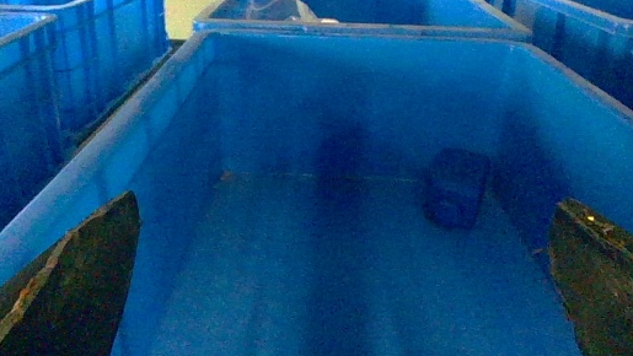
Would the small blue block at (x=457, y=171) make it through a 5 inches-wide passage? Answer yes or no. Answer: Yes
What's the camera depth reading for the deep blue bin at (x=586, y=22)? Answer: Around 22 inches
